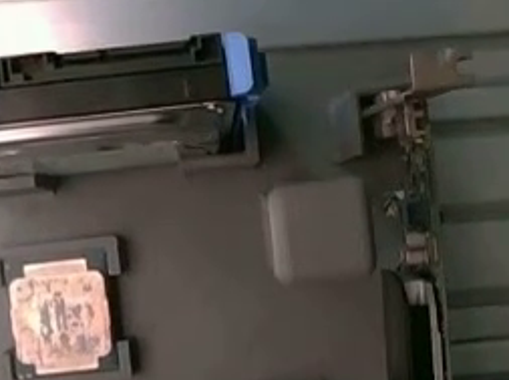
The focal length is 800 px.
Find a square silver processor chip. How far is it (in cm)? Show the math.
Location: (59, 308)
Edge pixels: (54, 261), (66, 373)
Span in the image = √((66 - 54)² + (373 - 261)²) = 113 px
True span ≈ 5.0 cm
Depth = focal length · true span / span in the image = 800 · 5.0 / 113 = 35.4 cm
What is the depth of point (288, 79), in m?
0.365
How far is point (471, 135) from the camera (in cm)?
37.0
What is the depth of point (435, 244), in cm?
28.9
